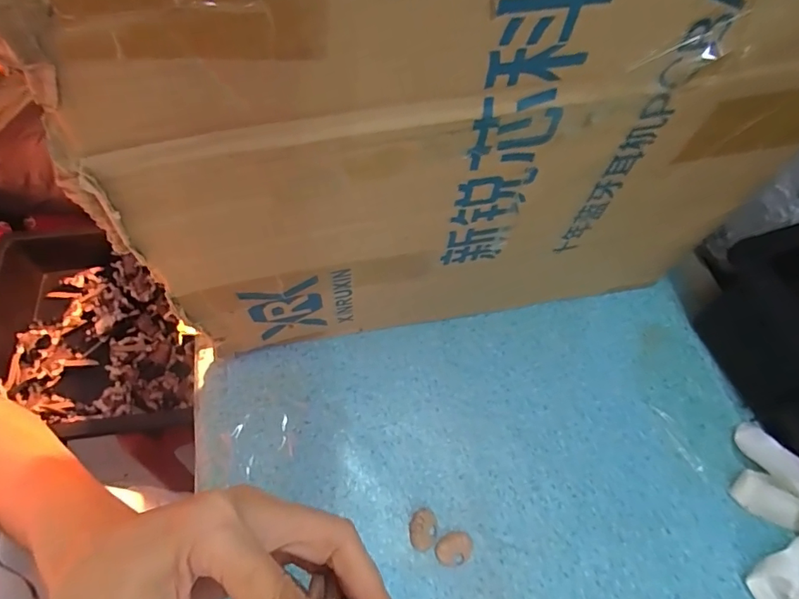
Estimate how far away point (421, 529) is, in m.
0.318
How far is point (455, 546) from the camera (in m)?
0.312
